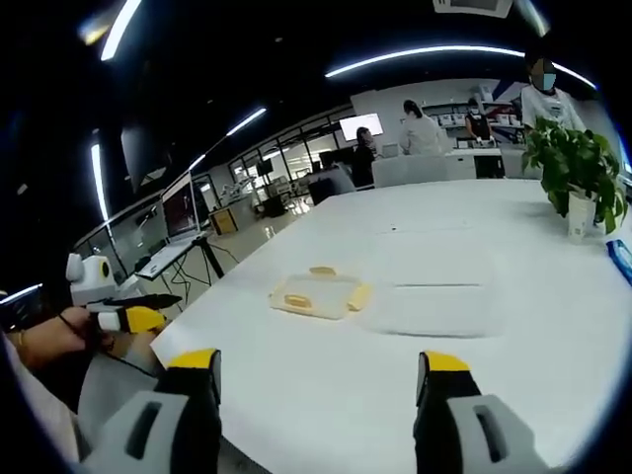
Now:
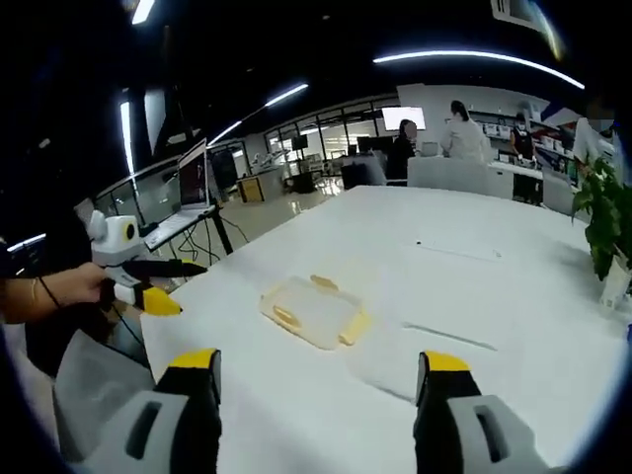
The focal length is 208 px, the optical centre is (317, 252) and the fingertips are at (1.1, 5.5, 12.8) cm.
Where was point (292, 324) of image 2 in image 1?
[305, 306]
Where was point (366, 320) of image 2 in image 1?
[366, 290]
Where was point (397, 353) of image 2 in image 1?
[398, 306]
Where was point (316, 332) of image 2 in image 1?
[327, 307]
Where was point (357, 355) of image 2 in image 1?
[366, 316]
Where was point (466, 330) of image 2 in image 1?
[450, 279]
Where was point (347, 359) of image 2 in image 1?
[358, 321]
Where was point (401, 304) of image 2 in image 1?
[391, 273]
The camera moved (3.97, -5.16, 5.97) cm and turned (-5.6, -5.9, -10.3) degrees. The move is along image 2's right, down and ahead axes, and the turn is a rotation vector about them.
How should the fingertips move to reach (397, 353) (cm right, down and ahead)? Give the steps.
Same point in image 1: (398, 306)
Lens distortion: too large to triangulate
Depth ≈ 23.3 cm
Right of the camera ≈ 10.3 cm
Down from the camera ≈ 13.0 cm
From the fingertips = (right, down, depth) - fingertips = (10.3, 13.0, 23.3) - (1.1, 5.5, 12.8) = (9.2, 7.5, 10.5) cm
Would closing now pinch that exact spot? no
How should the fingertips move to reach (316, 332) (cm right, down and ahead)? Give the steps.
Same point in image 1: (327, 307)
Lens distortion: small
With the camera's turn undone = (327, 307) rotated by (5.6, 5.9, 10.3) degrees = (340, 289)
Parallax in y = 289 - 332 = -43 px
Pixels from centre = 289 - 252 = 37 px
Depth = (focal length * move down - pixels from centre * move ahead) / parallax = (208 * (-5.16) - 37 * 5.97) / (-43) = (-1073.28 - 220.89) / (-43) = -1294.17 / (-43) = 30.1 cm
Right of the camera ≈ -0.2 cm
Down from the camera ≈ 12.1 cm
From the fingertips = (right, down, depth) - fingertips = (-0.2, 12.1, 30.1) - (1.1, 5.5, 12.8) = (-1.3, 6.6, 17.3) cm
Would closing now pinch that exact spot? no
